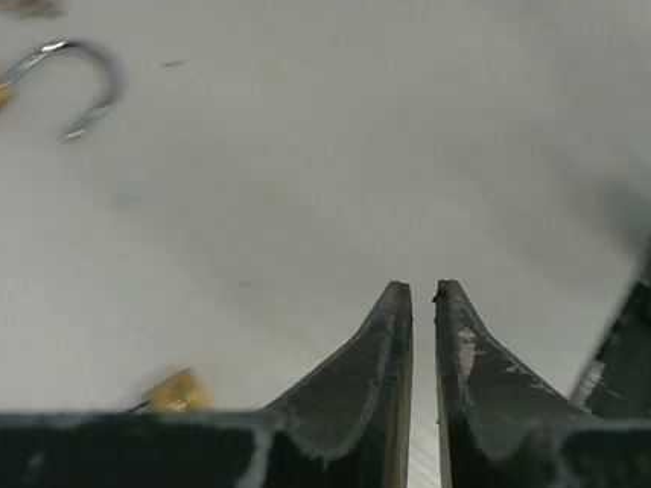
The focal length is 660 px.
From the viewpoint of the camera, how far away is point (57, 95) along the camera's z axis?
0.432 metres

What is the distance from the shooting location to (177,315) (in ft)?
1.333

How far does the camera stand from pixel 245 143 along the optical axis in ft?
1.472

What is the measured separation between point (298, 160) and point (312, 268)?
2.98 inches

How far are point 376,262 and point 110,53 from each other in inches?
8.67

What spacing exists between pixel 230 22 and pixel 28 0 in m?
0.125

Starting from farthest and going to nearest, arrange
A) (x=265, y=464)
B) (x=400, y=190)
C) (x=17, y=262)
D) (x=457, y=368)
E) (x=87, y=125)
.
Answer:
(x=400, y=190)
(x=87, y=125)
(x=17, y=262)
(x=457, y=368)
(x=265, y=464)

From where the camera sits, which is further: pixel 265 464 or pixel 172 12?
pixel 172 12

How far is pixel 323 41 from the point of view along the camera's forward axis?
48.7 centimetres

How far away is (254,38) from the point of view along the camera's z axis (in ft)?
1.556

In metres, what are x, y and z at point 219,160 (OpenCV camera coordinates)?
(-0.067, -0.055, 0.441)

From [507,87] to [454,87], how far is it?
48 millimetres

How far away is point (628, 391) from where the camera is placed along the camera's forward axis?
451 mm

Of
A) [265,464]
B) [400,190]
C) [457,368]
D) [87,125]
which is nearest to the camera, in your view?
[265,464]

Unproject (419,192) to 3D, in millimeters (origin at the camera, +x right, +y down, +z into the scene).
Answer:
(67, -37, 466)

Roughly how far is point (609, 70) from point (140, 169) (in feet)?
1.296

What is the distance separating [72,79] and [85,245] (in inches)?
4.32

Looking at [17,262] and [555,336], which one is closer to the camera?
[17,262]

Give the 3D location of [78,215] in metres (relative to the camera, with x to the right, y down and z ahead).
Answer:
(-0.142, -0.018, 0.412)

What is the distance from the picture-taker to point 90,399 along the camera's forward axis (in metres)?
0.385

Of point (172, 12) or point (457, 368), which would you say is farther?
point (172, 12)

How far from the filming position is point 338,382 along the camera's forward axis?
90 millimetres

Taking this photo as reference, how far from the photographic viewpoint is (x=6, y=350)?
38.3 cm
